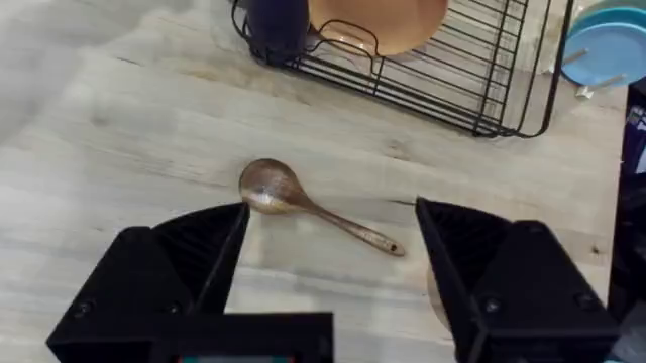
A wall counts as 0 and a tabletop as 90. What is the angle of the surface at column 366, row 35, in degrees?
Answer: 33
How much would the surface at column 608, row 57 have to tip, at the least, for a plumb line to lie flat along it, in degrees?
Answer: 15
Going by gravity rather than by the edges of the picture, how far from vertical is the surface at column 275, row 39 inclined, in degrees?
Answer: 4
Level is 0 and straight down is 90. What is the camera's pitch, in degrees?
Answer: 79
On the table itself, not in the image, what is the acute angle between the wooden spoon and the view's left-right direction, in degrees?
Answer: 27
